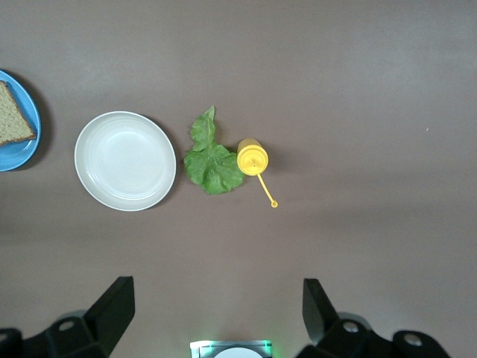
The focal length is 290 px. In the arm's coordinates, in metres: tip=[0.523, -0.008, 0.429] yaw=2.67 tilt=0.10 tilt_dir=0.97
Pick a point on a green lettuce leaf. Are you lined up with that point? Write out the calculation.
Green lettuce leaf: pixel (212, 169)
Where the gripper would land: (235, 167)
Error right in the image ≈ -0.045 m
Error up in the image ≈ -0.007 m
Image right, in the arm's axes = (cos(yaw), sin(yaw)) = (cos(2.67), sin(2.67)) = (-0.891, 0.454)
Image up, in the arm's axes = (-sin(yaw), cos(yaw)) = (-0.454, -0.891)
Move = error right × image right + error up × image up = -0.045 × (-0.891, 0.454) + (-0.007) × (-0.454, -0.891) = (0.043, -0.014) m
Goal = tip + move = (0.523, -0.008) + (0.043, -0.014) = (0.566, -0.022) m
Length of the move = √(0.043² + (-0.014)²) = 0.045 m
Lined up (within 0.02 m)? 0.045 ≥ 0.02, so no
